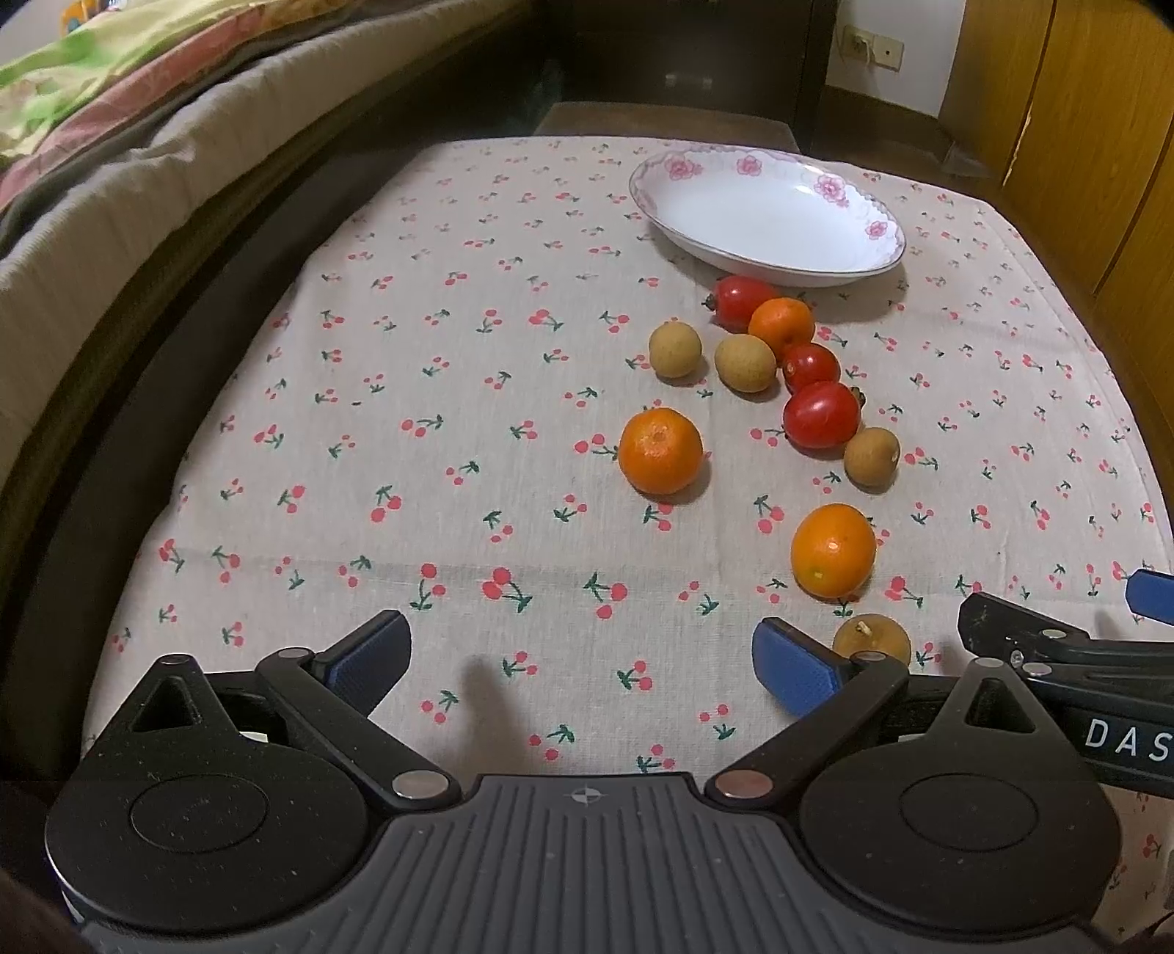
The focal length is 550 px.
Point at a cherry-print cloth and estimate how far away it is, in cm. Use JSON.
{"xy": [409, 442], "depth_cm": 23.9}
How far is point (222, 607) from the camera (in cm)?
19.2
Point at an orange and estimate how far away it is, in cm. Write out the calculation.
Location: (662, 455)
Edges: (629, 420), (690, 482)
Span in the image = sqrt((690 - 629)**2 + (482 - 420)**2) = 87 px
True span ~ 3.4 cm
Depth = focal length * true span / span in the image = 550 * 3.4 / 87 = 21.5 cm
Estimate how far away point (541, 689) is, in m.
0.183
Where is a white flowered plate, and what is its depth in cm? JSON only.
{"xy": [764, 213], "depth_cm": 34.0}
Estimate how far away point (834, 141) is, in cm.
106.3
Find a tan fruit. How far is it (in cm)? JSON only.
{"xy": [870, 630], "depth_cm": 17.0}
